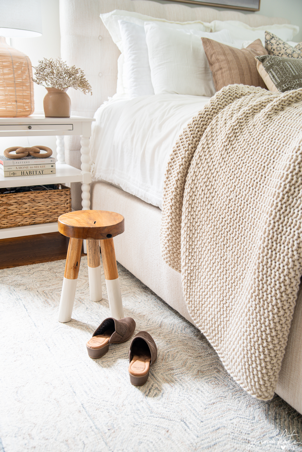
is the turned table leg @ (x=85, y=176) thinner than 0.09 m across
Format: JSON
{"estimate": true}
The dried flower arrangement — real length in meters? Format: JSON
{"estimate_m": 0.30}
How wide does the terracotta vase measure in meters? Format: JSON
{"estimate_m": 0.14}
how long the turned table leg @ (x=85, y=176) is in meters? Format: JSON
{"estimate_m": 0.62}
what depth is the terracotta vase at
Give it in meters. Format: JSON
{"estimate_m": 2.53}
